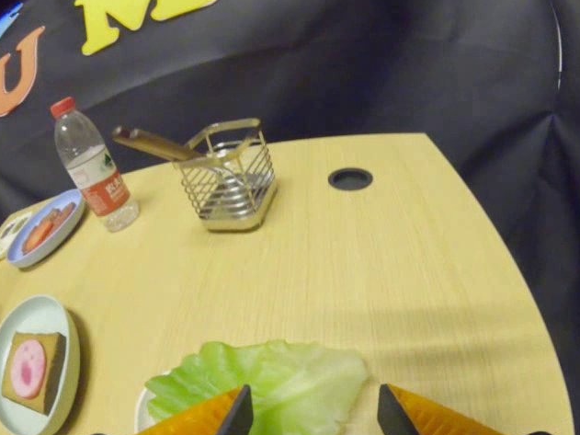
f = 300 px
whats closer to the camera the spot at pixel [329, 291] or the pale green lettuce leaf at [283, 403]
the pale green lettuce leaf at [283, 403]
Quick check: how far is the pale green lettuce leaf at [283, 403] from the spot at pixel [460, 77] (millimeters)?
roughly 698 millimeters
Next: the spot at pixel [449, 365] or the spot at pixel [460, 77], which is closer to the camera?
the spot at pixel [449, 365]
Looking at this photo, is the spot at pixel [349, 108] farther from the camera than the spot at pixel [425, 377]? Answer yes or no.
yes
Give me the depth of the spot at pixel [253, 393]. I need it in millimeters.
roughly 152 millimeters
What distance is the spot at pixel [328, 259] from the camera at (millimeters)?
roughly 256 millimeters
